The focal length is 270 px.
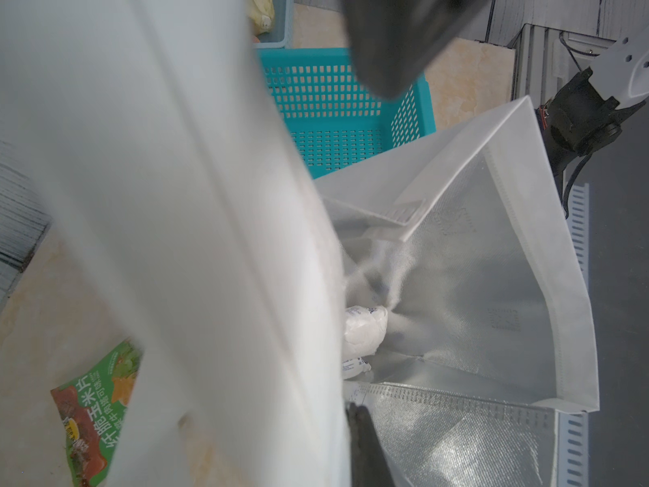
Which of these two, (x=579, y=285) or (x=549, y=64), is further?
(x=549, y=64)

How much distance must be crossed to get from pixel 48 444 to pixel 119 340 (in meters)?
0.14

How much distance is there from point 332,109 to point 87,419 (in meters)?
0.53

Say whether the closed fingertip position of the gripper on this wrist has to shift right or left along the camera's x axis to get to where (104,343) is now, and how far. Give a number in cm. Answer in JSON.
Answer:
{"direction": "left", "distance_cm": 31.6}

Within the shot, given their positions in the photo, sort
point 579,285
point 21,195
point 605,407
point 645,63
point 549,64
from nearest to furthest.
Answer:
point 579,285, point 645,63, point 605,407, point 21,195, point 549,64

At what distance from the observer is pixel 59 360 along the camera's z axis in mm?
392

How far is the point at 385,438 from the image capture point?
16.2 centimetres

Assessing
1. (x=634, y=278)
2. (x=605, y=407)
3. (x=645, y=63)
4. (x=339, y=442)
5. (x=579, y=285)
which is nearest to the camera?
(x=339, y=442)

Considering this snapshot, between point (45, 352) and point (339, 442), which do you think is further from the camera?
point (45, 352)

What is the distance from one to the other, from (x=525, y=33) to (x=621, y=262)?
448 mm

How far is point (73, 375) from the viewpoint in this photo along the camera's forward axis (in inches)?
15.15

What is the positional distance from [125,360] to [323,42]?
610 millimetres

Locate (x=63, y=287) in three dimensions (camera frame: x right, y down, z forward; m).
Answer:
(-0.388, 0.063, 0.426)

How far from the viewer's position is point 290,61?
41.3 cm

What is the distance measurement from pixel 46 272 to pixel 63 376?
0.15 meters

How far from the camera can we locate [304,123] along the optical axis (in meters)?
0.49

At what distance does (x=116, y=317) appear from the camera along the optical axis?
40.8 cm

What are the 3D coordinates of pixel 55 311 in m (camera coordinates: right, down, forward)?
(-0.390, 0.093, 0.415)

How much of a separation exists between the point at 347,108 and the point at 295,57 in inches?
4.30

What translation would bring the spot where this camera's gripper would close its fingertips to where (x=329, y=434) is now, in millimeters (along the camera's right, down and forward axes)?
(-4, -7, -21)

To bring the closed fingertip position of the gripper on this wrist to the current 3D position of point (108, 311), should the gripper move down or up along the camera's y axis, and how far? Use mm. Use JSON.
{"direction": "down", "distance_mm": 39}

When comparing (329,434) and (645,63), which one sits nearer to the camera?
(329,434)

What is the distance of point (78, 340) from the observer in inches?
15.75

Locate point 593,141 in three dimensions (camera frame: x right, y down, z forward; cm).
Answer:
(35.2, -12.6, 34.5)

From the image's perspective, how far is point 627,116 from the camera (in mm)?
319

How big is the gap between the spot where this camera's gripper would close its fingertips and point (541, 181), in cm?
15.5

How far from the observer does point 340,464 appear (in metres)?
0.07
